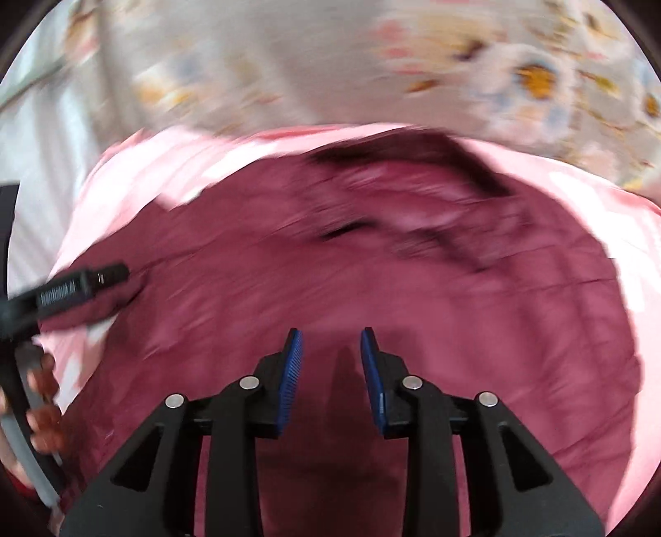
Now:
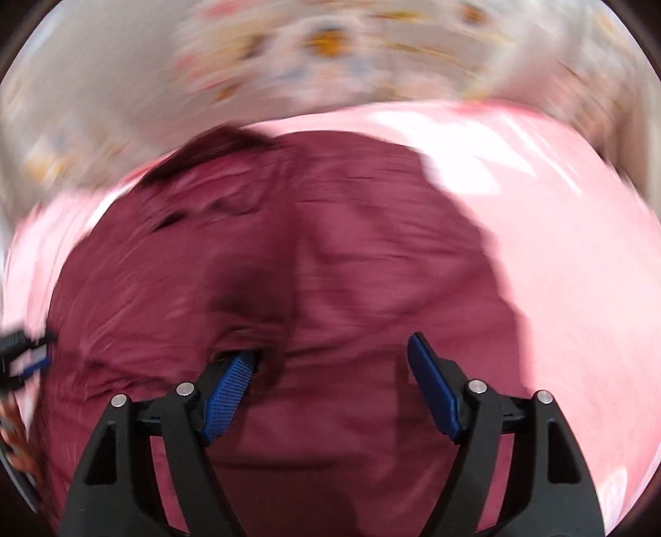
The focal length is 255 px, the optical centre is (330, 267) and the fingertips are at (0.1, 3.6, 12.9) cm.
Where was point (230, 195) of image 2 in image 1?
[443, 226]
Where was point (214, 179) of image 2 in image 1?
[417, 193]
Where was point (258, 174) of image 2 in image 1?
[496, 224]
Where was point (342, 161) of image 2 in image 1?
[560, 238]
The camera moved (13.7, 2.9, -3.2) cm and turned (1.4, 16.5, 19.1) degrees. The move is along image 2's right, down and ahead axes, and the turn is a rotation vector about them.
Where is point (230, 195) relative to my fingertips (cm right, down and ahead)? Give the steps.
Same point in image 1: (443, 226)
Lens distortion: too large to triangulate
Depth: about 25.7 cm
Right of the camera: about -11.0 cm
Down from the camera: about -7.9 cm
From the fingertips = (right, down, depth) - fingertips = (-11.0, -7.9, 25.7) - (0.1, 3.6, 12.9) = (-11.1, -11.5, 12.8) cm
Between the fingers? no
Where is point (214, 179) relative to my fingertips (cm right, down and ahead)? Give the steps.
Same point in image 1: (417, 193)
Lens distortion: too large to triangulate
Depth: about 29.3 cm
Right of the camera: about -15.1 cm
Down from the camera: about -11.5 cm
From the fingertips = (right, down, depth) - fingertips = (-15.1, -11.5, 29.3) - (0.1, 3.6, 12.9) = (-15.2, -15.1, 16.4) cm
Between the fingers? no
